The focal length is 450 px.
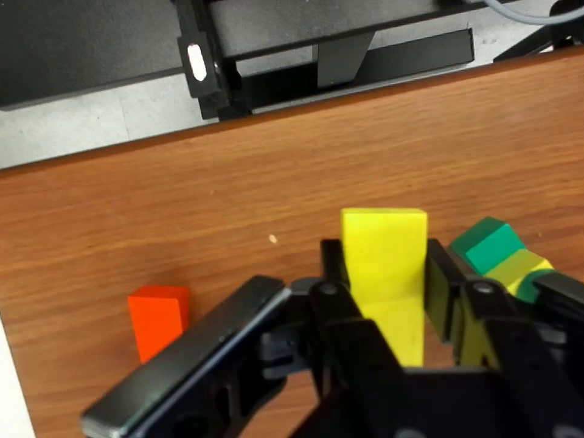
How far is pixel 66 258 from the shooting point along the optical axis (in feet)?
0.955

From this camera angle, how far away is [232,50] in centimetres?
28.3

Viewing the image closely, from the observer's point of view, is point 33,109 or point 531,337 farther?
point 33,109

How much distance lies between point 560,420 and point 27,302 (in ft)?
1.026

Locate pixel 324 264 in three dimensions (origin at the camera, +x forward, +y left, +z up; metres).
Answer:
(0.149, -0.011, -0.015)

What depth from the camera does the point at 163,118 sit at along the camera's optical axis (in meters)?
1.045

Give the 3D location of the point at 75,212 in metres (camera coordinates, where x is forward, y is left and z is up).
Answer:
(0.287, 0.136, 0.004)

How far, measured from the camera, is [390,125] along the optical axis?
0.266m

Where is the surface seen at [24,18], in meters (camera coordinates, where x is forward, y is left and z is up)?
(0.282, 0.164, 0.123)

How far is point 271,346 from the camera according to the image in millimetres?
116

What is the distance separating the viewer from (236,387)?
10.4 centimetres

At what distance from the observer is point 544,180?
26.3cm

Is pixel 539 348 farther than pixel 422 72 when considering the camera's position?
No

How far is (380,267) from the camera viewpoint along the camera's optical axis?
0.519 feet

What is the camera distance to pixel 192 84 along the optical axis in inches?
9.58

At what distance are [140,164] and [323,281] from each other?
189mm

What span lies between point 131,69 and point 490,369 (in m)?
0.271

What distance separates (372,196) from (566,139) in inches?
4.70

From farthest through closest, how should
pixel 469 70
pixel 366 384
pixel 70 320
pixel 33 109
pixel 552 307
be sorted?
1. pixel 33 109
2. pixel 70 320
3. pixel 469 70
4. pixel 552 307
5. pixel 366 384

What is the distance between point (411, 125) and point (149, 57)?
167mm

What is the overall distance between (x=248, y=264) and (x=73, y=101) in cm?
95.6

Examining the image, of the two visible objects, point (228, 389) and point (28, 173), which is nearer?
point (228, 389)

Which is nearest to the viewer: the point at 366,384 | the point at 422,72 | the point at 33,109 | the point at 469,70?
the point at 366,384
